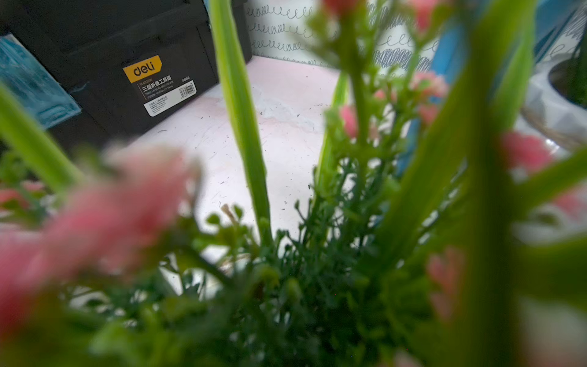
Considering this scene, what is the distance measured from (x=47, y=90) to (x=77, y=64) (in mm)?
38

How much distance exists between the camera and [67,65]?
0.21m

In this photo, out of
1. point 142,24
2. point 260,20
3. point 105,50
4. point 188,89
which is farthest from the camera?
point 260,20

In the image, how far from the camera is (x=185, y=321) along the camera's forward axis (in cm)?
7.0

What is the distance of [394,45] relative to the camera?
0.33 meters

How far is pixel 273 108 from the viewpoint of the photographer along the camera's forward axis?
1.011 ft

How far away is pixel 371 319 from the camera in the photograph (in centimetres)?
6.1

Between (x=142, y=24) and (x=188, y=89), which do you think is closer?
(x=142, y=24)

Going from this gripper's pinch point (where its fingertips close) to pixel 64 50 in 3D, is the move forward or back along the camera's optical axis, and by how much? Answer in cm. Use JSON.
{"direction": "forward", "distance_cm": 11.4}

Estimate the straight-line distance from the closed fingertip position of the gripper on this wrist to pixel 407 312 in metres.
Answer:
0.06

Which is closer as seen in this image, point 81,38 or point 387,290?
point 387,290

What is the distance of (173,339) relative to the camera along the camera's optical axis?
6.5cm

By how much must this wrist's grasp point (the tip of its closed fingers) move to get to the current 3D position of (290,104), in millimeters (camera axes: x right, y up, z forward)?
(-1, 157, 215)

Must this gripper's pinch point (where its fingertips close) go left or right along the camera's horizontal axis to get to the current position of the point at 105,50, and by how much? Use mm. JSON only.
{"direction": "left", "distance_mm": 209}

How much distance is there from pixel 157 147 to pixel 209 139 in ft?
0.24

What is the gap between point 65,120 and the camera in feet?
0.74

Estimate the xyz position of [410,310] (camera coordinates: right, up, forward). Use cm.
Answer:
(2.9, -3.0, 5.0)

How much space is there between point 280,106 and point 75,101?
0.24 metres

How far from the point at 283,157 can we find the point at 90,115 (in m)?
0.23

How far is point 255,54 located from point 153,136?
1.003ft

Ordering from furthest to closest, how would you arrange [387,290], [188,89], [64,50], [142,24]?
1. [188,89]
2. [142,24]
3. [64,50]
4. [387,290]

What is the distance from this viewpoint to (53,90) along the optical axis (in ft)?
0.67

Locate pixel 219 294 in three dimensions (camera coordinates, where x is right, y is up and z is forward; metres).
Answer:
(-0.018, -0.028, 0.053)

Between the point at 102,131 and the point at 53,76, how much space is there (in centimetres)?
6.7

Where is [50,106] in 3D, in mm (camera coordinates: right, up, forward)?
(-241, 69, 206)

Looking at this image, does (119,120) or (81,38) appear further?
(119,120)

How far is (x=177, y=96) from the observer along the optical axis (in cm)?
32.4
